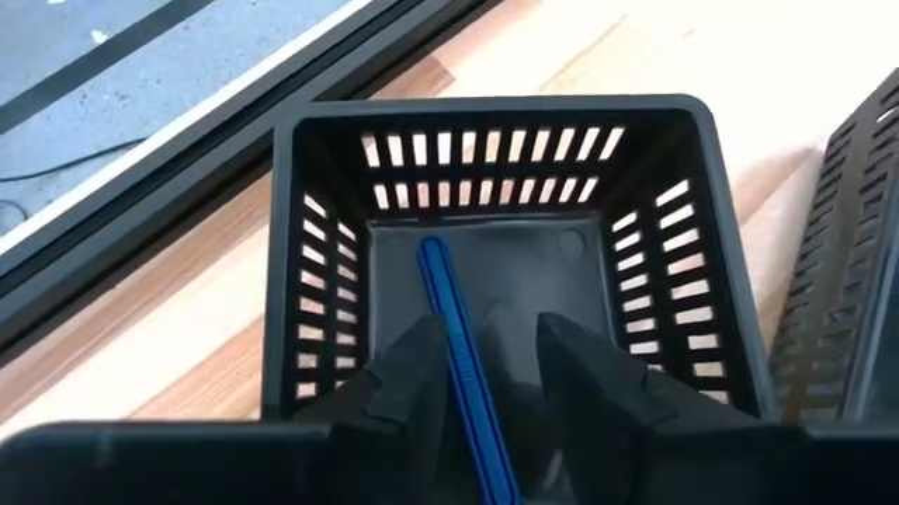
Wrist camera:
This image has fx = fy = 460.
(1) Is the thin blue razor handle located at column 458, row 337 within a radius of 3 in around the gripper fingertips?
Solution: Yes
